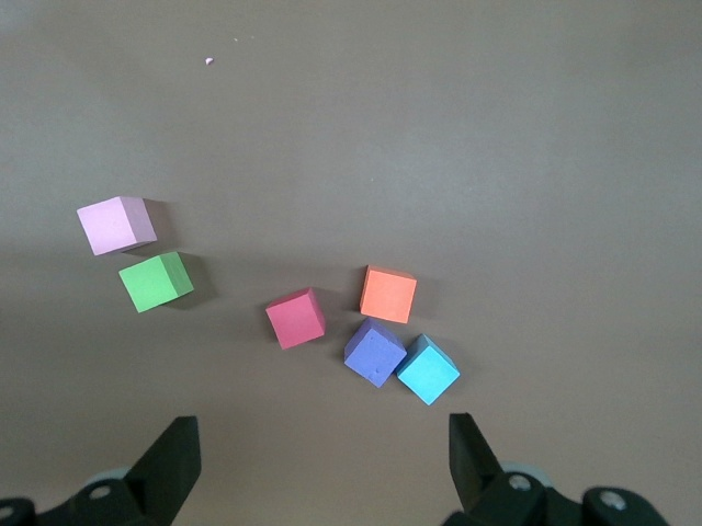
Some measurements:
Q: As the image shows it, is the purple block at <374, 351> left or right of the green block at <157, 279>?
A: right
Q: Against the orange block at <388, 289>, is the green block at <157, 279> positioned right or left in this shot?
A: left
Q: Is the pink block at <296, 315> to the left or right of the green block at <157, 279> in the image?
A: right
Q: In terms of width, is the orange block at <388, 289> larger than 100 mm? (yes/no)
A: No
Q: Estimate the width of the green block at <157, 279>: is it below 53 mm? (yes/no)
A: No
